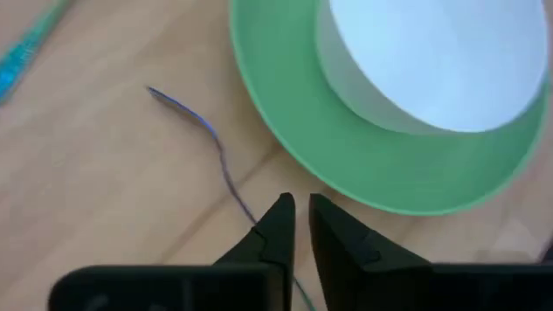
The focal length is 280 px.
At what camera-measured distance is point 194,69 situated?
0.199 meters

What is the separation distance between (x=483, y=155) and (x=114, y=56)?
277 millimetres

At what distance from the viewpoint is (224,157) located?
0.194 metres

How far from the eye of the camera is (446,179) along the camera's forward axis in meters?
0.207

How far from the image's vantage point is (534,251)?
248mm

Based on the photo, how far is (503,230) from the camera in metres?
0.243

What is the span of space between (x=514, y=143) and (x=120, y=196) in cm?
28.1

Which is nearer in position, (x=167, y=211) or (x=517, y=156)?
(x=167, y=211)

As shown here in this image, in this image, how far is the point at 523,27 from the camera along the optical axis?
0.191 m

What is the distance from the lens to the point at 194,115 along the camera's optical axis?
7.52 inches

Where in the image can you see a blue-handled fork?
(223,164)

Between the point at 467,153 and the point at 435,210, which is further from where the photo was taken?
the point at 467,153

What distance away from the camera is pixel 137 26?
0.636 ft

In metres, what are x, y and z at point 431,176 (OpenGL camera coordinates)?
(0.116, -0.015, -0.210)

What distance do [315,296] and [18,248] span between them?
0.182 meters

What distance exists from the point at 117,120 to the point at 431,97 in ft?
0.632

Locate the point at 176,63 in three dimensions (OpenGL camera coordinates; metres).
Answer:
(-0.069, 0.064, -0.196)

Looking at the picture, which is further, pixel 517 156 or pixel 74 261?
pixel 517 156
